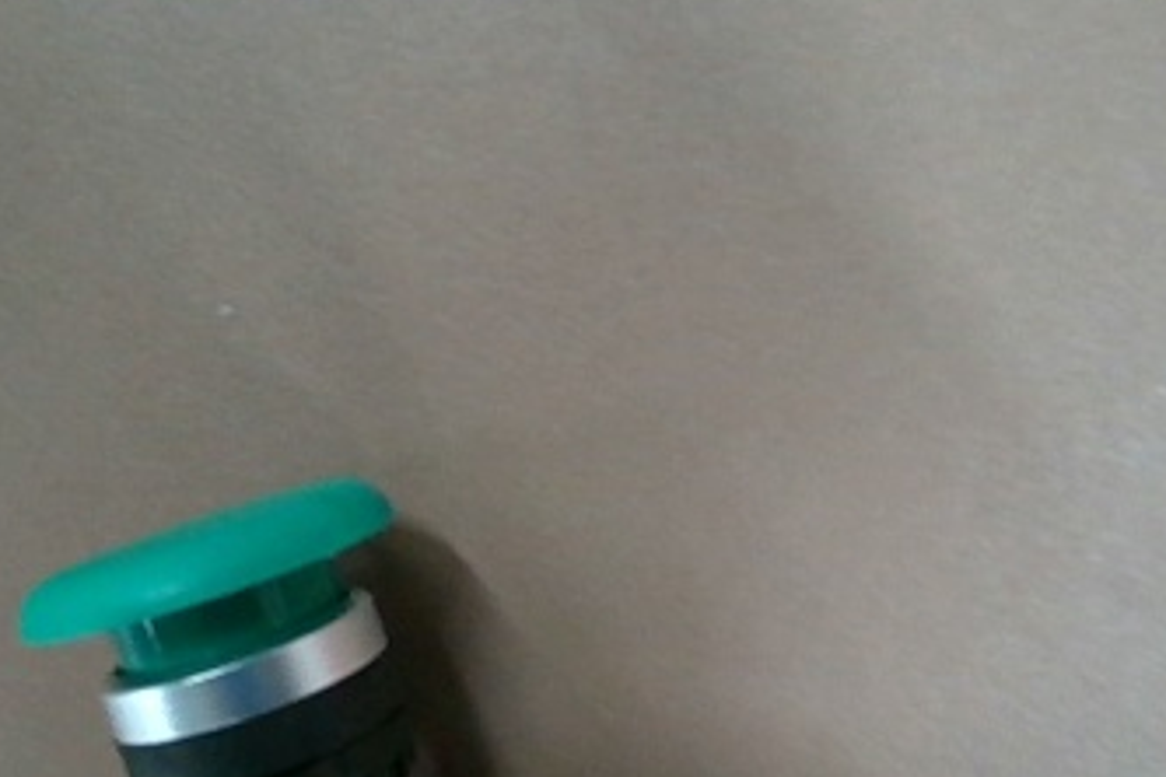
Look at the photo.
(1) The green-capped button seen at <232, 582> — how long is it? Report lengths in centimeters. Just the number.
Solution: 3.1
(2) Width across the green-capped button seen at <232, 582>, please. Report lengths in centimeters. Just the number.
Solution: 1.3
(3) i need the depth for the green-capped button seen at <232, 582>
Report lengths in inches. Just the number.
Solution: 4.9
